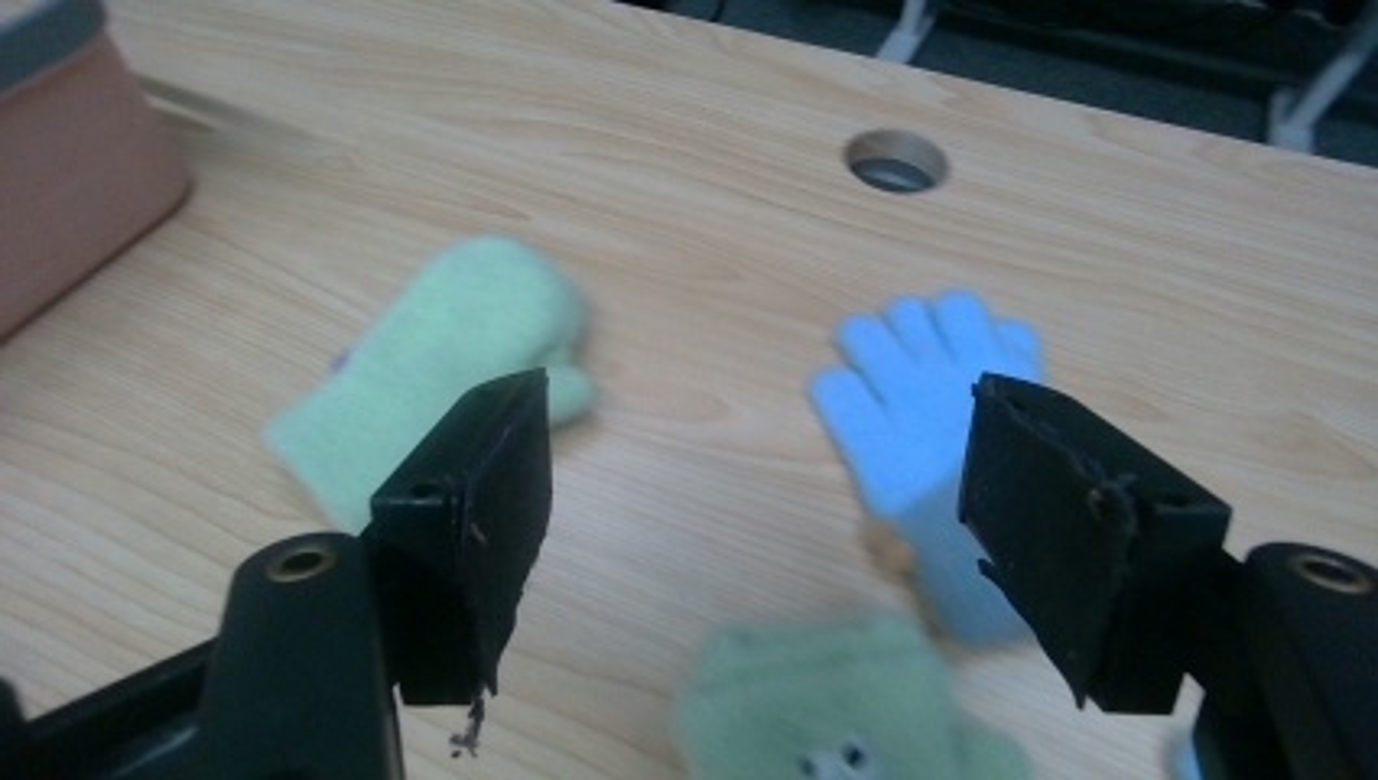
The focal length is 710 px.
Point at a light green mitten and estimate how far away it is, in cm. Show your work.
Position in the image: (440, 368)
Endpoints: (279, 453), (582, 297)
Apparent size = √((582 − 279)² + (453 − 297)²) = 341 px
Actual size ≈ 11.0 cm
Distance = focal length × actual size / apparent size = 710 × 11.0 / 341 = 22.9 cm
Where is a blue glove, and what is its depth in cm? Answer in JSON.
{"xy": [934, 391], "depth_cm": 24.3}
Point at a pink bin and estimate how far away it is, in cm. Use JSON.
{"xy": [73, 160], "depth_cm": 26.1}
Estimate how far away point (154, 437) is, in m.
0.242
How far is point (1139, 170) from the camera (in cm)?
33.3
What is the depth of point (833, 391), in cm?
25.0
